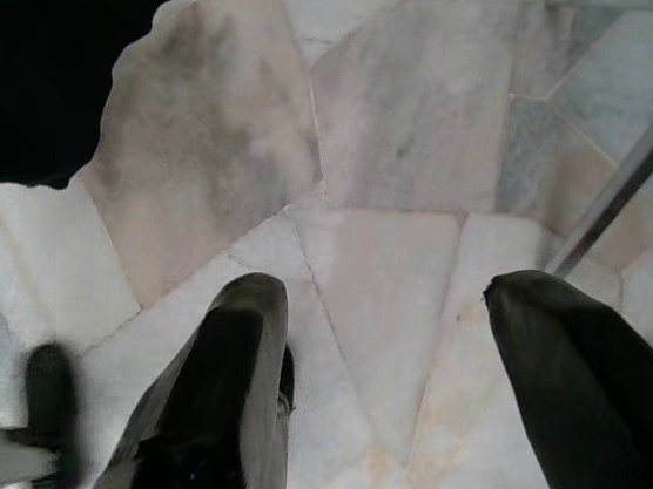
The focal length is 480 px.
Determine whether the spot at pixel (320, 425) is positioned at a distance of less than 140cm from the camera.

yes

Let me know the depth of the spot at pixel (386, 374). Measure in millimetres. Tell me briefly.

Looking through the camera, the spot at pixel (386, 374) is about 629mm away.

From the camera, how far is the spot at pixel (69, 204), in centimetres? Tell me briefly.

From where the picture was taken, the spot at pixel (69, 204) is about 63.3cm away.

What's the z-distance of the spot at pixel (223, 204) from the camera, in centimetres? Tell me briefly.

From where the picture was taken, the spot at pixel (223, 204) is about 64.2cm away.

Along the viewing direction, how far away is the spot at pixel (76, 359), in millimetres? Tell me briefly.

Looking through the camera, the spot at pixel (76, 359) is about 616mm away.

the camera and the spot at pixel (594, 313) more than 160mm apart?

no

